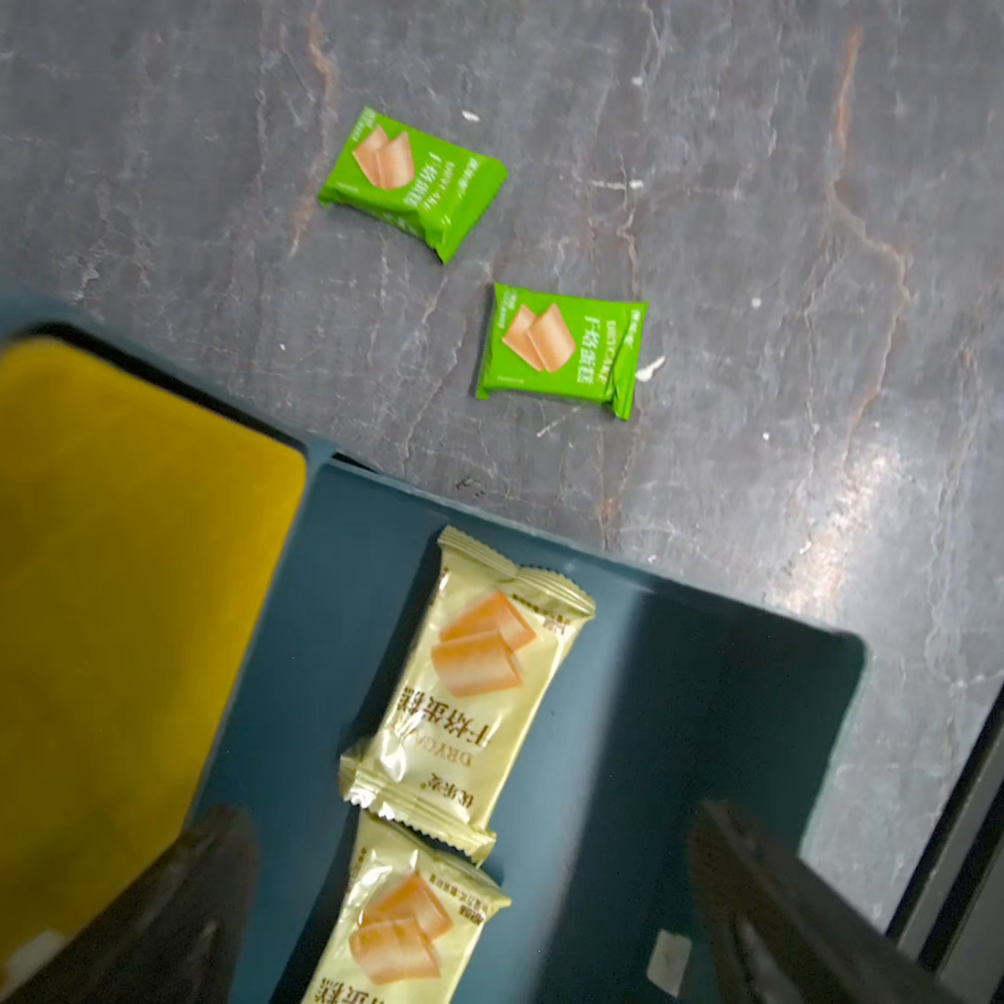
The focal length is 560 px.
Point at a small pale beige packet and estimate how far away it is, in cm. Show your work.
Position in the image: (418, 901)
Edge pixels: (341, 909), (474, 950)
Size in pixels = √((474 - 341)² + (950 - 909)²) = 139 px
Real size ≈ 4.2 cm
Distance from the camera = focal length × real size / size in pixels = 560 × 4.2 / 139 = 16.9 cm
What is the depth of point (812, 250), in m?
0.26
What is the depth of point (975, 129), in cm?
25.1
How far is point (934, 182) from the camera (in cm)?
25.2
